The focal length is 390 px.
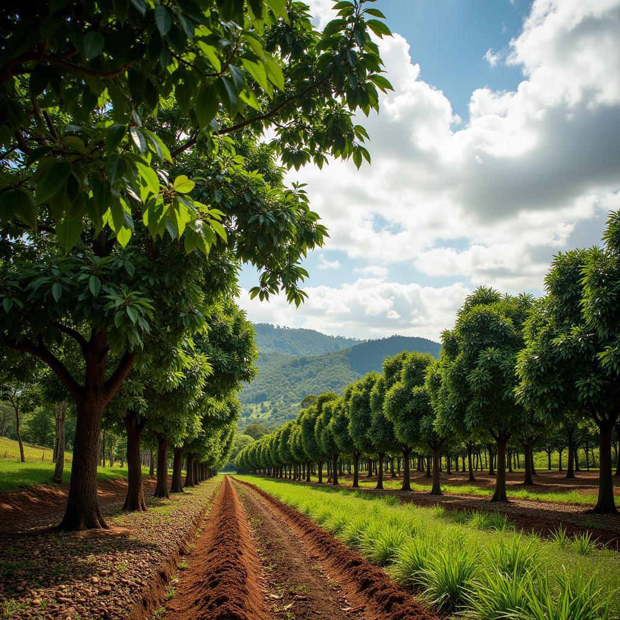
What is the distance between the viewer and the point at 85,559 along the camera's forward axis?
21.2 ft

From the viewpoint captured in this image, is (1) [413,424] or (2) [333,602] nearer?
(2) [333,602]

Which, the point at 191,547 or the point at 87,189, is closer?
the point at 87,189

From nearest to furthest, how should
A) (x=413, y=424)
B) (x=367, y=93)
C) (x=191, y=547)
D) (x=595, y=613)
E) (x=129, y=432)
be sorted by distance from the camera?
1. (x=367, y=93)
2. (x=595, y=613)
3. (x=191, y=547)
4. (x=129, y=432)
5. (x=413, y=424)

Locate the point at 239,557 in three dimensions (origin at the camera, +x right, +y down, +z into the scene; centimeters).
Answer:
(-145, 510, 805)

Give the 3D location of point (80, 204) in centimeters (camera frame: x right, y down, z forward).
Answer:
(-123, -56, 210)

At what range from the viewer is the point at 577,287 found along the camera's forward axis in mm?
15094

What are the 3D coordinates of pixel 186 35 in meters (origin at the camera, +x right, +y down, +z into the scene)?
(-0.56, -1.25, 1.78)

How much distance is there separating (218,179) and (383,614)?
21.7 feet

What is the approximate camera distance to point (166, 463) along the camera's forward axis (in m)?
21.9

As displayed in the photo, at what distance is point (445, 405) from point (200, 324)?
16539mm

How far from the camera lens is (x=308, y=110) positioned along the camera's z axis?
4.27 m

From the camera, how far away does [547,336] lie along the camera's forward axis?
49.5 ft

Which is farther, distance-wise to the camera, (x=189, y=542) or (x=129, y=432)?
(x=129, y=432)

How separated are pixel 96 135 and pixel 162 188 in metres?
0.48

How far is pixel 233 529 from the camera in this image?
1090 centimetres

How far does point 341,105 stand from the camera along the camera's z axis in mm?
4125

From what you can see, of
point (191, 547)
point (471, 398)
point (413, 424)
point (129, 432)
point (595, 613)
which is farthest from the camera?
point (413, 424)

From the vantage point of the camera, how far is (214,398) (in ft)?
53.9

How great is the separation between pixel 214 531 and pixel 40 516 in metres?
7.09

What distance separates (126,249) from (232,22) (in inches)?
256

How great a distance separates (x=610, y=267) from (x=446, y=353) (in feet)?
32.3

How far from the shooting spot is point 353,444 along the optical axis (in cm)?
3700
